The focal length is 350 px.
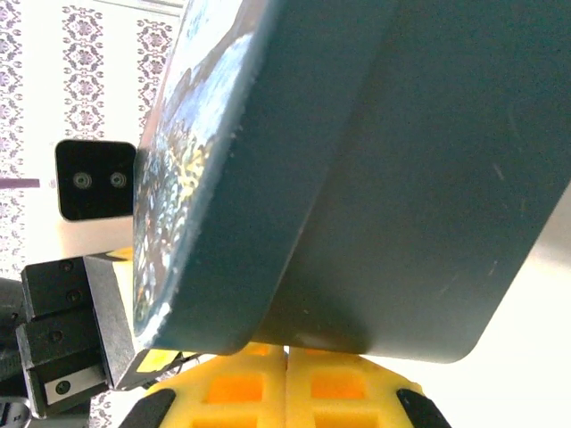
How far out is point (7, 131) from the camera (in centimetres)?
63.6

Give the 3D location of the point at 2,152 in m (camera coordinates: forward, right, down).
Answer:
(0.631, -0.516, -0.118)

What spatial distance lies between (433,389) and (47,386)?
0.540ft

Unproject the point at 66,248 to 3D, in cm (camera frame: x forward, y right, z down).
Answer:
(18.4, -11.6, 1.6)

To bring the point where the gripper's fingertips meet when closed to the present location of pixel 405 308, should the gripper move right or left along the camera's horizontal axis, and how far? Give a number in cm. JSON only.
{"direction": "right", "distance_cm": 2.4}

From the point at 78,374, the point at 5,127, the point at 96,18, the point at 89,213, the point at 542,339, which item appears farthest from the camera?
the point at 96,18

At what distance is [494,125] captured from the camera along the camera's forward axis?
60mm

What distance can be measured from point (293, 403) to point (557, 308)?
0.278 feet

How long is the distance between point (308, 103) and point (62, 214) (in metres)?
0.17

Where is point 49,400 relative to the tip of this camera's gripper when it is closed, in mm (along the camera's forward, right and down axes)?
(59, -104, 45)

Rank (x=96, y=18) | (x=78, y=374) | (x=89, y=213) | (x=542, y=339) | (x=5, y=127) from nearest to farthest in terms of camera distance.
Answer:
1. (x=542, y=339)
2. (x=78, y=374)
3. (x=89, y=213)
4. (x=5, y=127)
5. (x=96, y=18)

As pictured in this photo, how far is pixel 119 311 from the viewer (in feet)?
0.45

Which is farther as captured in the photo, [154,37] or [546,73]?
[154,37]

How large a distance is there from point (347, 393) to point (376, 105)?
0.06 metres

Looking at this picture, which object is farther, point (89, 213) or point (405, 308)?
point (89, 213)

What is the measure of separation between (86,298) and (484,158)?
17.4 centimetres

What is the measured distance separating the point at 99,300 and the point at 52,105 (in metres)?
0.68

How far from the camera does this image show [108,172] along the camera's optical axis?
18.7 centimetres

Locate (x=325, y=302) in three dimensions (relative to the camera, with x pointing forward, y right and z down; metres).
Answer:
(0.068, 0.008, 0.017)

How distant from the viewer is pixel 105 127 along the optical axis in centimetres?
69.9

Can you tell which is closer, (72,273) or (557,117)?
(557,117)

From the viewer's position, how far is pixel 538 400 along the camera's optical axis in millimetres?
103

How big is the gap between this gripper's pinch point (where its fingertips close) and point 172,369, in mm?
117

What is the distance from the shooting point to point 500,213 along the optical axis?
0.07 metres

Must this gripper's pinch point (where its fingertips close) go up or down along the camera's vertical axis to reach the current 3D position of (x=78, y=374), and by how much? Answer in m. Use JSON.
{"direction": "down", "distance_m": 0.037}

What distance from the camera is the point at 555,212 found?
0.10m

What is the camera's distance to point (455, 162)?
0.06 meters
